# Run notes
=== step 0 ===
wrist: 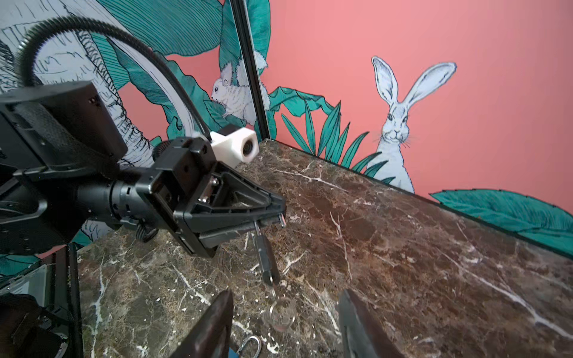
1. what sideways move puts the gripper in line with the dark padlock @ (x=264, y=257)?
Left 1.4 centimetres
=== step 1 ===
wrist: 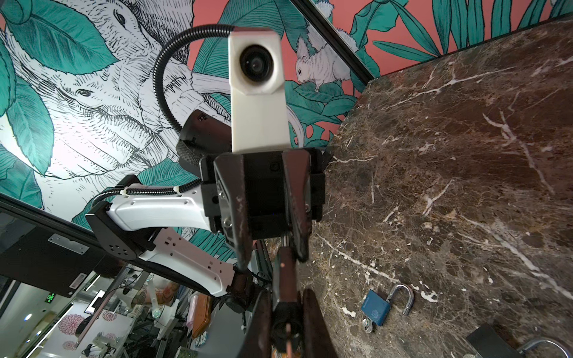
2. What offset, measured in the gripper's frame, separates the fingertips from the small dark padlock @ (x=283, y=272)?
Right 0.1 centimetres / up 1.8 centimetres / back 0.1 centimetres
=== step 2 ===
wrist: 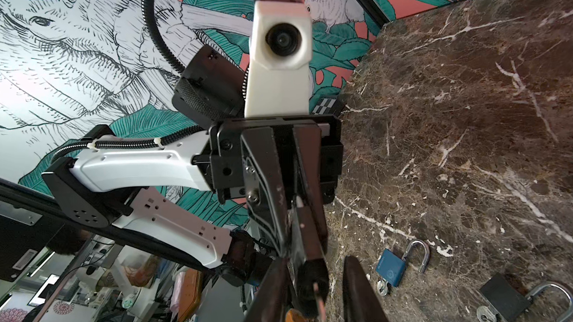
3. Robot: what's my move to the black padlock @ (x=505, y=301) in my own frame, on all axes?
Right 19.3 centimetres / down 15.4 centimetres / forward 7.3 centimetres
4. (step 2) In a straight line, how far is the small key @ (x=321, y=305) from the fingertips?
1.5 centimetres
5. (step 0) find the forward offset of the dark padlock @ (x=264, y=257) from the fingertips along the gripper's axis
5.1 centimetres
